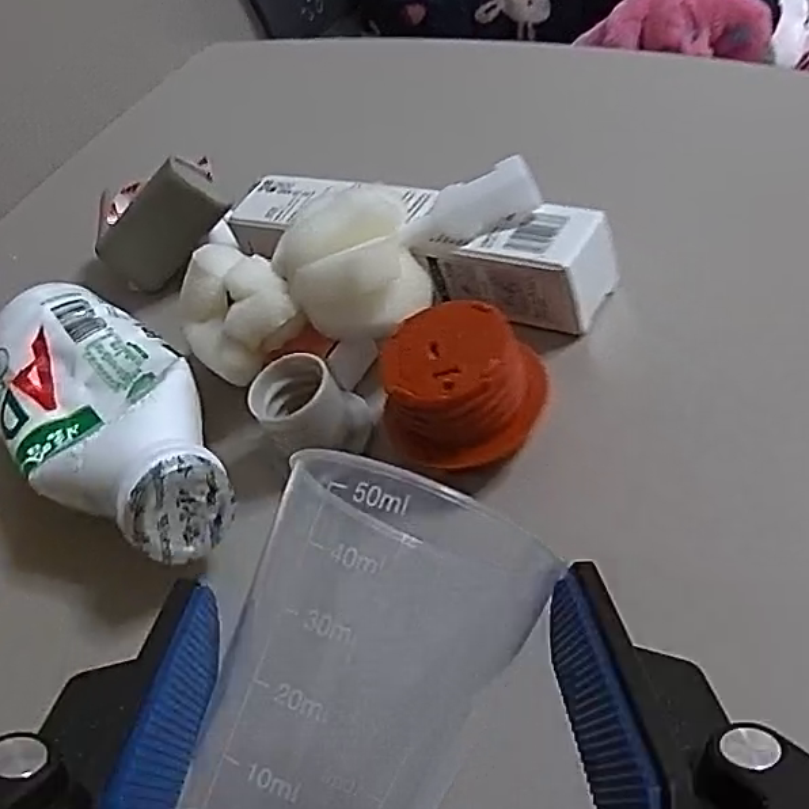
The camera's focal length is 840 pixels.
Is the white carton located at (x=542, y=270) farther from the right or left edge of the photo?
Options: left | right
left
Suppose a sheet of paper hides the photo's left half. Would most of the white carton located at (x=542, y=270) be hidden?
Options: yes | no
no
